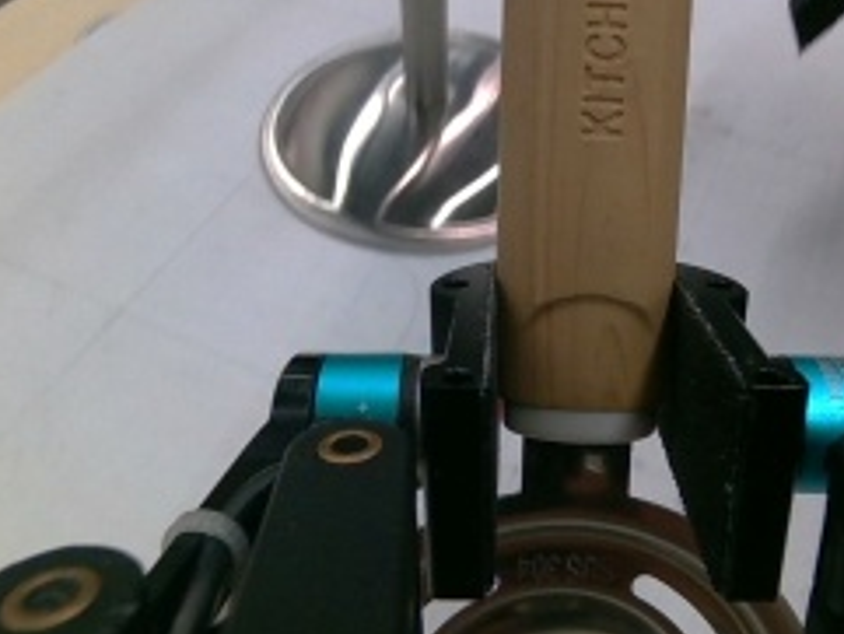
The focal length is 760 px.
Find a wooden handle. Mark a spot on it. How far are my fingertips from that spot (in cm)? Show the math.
Where the fingertips would meet: pixel (576, 334), depth ≈ 11.2 cm
Wooden handle: pixel (586, 134), depth ≈ 8.2 cm
Ahead = object depth - fingertip depth = 8.2 - 11.2 = -3.0 cm
Right of the fingertips ≈ -0.2 cm
Down from the fingertips ≈ -2.3 cm
Distance = √(ahead² + right² + down²) = √((-3.0)² + (-0.2)² + (-2.3)²) = 3.8 cm
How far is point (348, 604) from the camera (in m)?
0.05
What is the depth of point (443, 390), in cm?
6.8
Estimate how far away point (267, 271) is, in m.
0.29
